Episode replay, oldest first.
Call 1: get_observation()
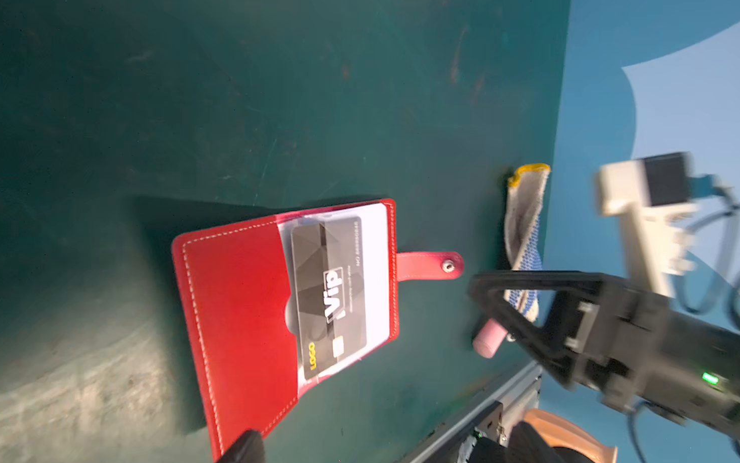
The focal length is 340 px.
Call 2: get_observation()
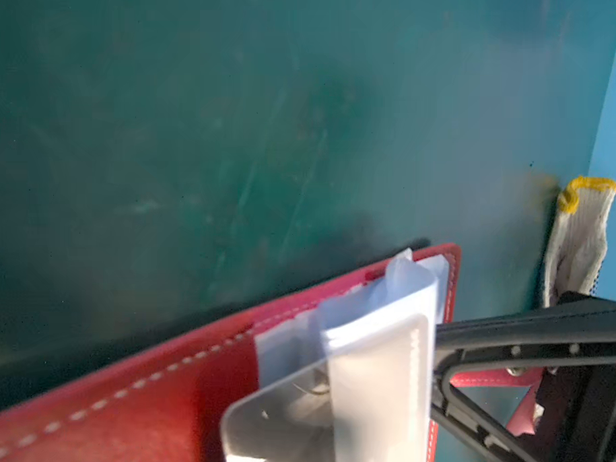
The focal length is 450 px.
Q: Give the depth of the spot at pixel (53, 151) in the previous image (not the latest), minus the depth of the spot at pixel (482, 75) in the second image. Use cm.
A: -3.9
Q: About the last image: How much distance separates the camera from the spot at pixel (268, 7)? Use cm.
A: 7.7
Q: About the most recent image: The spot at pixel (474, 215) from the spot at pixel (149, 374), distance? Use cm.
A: 14.9
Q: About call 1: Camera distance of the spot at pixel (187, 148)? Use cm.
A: 14.9
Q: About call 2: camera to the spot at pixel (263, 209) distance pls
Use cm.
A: 8.5
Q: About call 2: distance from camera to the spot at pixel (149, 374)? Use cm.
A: 7.0
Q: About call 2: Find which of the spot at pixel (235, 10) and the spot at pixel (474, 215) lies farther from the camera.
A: spot at pixel (474, 215)
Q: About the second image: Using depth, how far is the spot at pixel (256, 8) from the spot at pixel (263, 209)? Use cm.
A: 3.1
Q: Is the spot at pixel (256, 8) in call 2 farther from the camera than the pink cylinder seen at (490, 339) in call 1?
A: No
